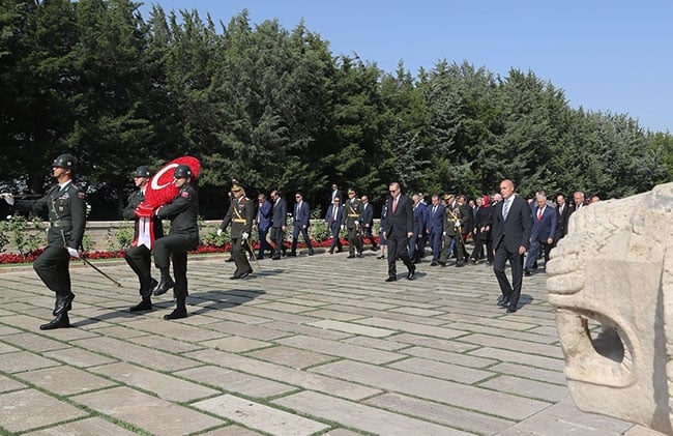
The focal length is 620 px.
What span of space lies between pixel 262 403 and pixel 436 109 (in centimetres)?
3558

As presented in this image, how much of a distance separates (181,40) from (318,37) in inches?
271

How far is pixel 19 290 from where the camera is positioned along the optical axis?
375 inches

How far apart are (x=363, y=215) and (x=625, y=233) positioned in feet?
48.8

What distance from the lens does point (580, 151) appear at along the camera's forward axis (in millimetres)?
47938

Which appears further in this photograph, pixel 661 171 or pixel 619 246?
pixel 661 171

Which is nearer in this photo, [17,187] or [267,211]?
[267,211]

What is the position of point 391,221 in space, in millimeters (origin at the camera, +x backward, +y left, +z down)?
(-11469, -1018, 57)

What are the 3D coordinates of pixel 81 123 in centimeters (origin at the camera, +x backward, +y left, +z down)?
(-2488, 1018, -376)

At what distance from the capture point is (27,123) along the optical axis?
24.6 metres

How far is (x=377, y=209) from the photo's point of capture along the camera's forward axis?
3384cm

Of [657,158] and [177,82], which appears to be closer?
[177,82]

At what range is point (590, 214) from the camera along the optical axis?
2350mm

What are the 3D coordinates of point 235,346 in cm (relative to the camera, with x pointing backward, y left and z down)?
(-593, 96, 122)

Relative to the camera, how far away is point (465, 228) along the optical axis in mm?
15680

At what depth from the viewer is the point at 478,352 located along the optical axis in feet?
19.0

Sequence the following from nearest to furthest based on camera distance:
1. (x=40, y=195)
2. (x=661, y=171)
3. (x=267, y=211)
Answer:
(x=267, y=211) → (x=40, y=195) → (x=661, y=171)

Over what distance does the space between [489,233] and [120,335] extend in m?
10.4

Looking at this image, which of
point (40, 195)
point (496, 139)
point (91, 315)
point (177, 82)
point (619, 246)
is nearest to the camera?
point (619, 246)

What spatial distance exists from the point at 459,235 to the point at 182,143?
17760 millimetres

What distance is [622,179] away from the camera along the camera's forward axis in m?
50.5

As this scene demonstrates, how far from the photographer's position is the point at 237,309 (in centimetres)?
811

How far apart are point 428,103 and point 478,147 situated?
431cm
